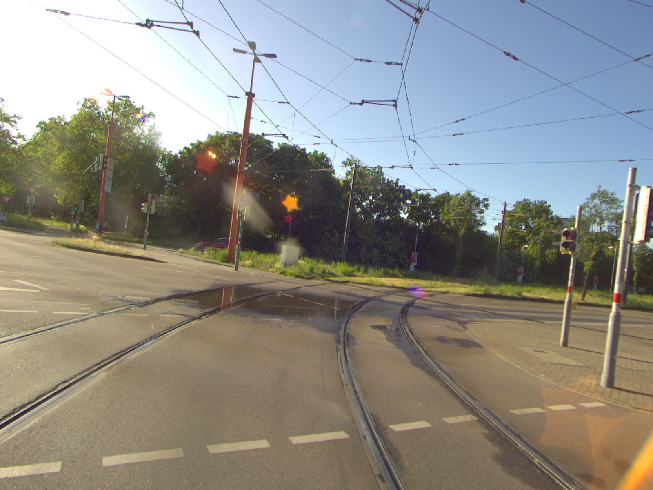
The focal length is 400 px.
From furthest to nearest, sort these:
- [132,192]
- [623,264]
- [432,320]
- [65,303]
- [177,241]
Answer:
[623,264]
[132,192]
[177,241]
[432,320]
[65,303]

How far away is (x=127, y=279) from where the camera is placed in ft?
40.3

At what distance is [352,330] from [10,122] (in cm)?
5689

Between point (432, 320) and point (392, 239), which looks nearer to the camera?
point (432, 320)

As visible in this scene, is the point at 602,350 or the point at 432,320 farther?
the point at 432,320

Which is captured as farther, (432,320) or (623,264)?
(623,264)

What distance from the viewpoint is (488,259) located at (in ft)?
206

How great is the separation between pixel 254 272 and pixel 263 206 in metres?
25.2

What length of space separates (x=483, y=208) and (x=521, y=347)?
1252 inches

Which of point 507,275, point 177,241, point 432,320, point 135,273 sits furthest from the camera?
point 507,275

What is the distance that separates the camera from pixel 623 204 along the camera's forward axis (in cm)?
2817

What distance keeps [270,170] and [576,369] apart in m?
40.5

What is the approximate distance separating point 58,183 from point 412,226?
47.9 m

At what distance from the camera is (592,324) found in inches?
665

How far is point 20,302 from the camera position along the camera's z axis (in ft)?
23.7

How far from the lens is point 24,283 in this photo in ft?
30.0

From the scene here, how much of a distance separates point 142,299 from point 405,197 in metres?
51.0

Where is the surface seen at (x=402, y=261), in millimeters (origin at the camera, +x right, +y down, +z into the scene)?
(10863, 2262, 57031)

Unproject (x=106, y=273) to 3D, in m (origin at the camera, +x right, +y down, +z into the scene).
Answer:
(-6.87, 0.86, 12.75)

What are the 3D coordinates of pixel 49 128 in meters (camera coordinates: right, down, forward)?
(-34.71, -14.00, 51.86)

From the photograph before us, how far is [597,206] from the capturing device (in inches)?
1075

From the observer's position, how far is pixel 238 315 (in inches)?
340

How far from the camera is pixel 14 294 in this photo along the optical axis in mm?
7845
